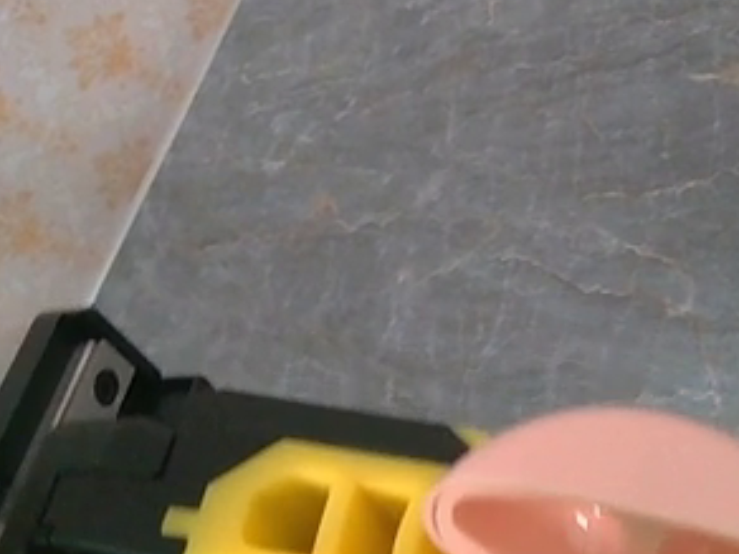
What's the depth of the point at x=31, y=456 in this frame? around 0.153 metres
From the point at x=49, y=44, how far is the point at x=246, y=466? around 0.618 metres
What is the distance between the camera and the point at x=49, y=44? around 0.689 metres
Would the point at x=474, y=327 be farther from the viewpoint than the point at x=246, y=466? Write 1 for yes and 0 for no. 1
